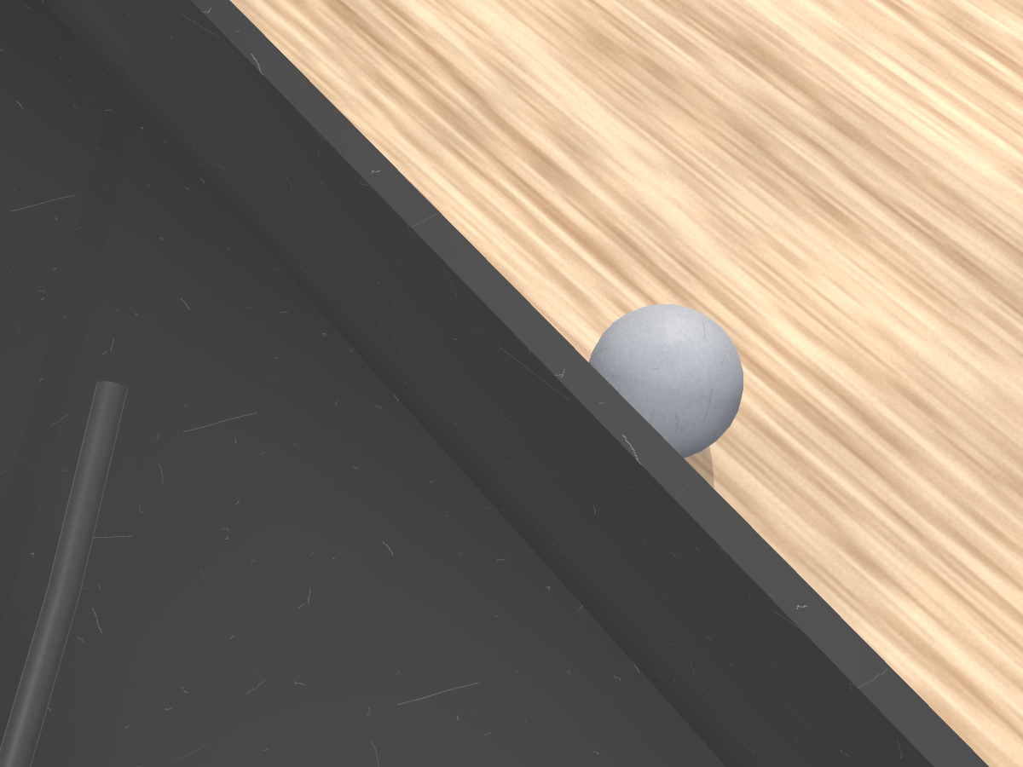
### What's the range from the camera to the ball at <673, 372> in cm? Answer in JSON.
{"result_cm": 25.4}

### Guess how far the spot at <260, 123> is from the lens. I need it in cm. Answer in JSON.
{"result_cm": 21.0}

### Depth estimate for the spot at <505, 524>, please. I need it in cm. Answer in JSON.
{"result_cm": 27.5}

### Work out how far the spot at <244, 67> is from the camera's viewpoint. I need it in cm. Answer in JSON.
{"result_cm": 19.2}

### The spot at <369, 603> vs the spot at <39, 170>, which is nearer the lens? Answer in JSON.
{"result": "spot at <369, 603>"}

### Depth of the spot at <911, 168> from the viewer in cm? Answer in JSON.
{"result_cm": 30.8}

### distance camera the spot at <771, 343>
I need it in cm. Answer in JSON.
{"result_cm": 29.1}

